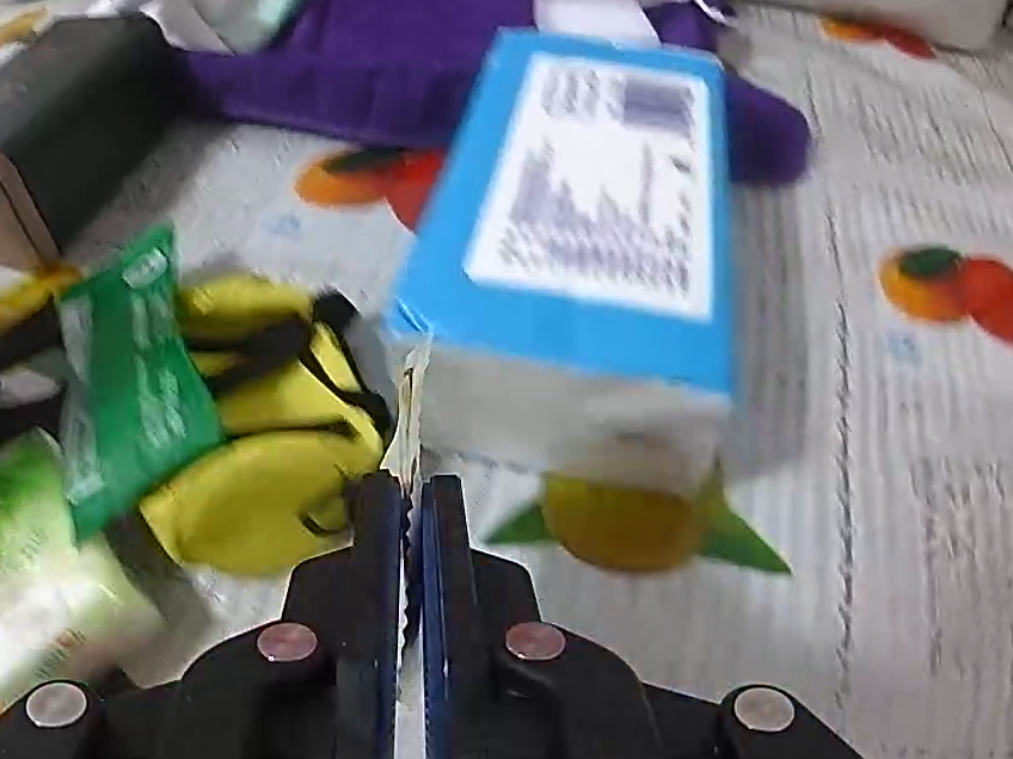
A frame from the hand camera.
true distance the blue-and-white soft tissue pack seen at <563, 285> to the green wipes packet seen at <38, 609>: 6.3 inches.
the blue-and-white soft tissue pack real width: 3.3 inches.
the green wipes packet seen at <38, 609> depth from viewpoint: 6.4 inches.
